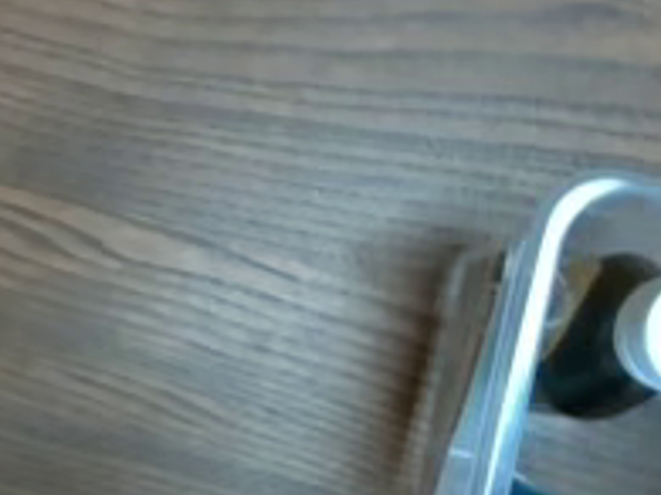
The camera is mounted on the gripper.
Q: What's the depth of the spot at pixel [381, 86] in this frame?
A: 38.8 centimetres.
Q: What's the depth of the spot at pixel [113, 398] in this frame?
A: 36.2 centimetres.
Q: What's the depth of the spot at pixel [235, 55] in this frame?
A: 37.9 centimetres.
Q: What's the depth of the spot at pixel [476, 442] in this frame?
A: 32.0 centimetres.
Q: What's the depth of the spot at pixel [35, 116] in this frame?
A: 36.3 centimetres.
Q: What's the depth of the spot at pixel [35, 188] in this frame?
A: 36.2 centimetres.
